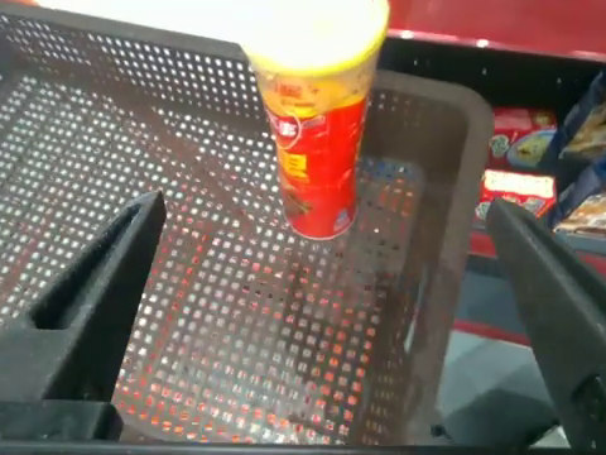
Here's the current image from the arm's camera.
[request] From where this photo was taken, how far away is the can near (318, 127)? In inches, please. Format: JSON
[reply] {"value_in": 8.5}
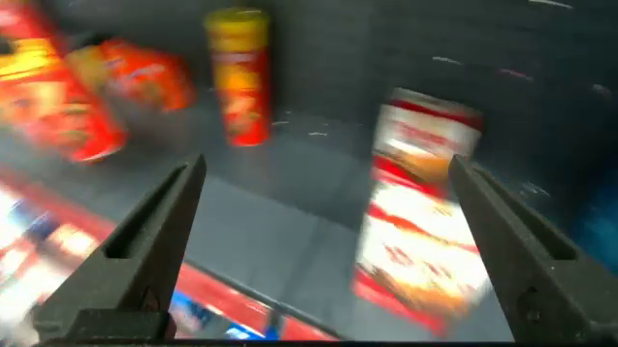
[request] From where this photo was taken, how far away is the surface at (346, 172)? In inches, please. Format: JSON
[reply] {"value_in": 20.1}
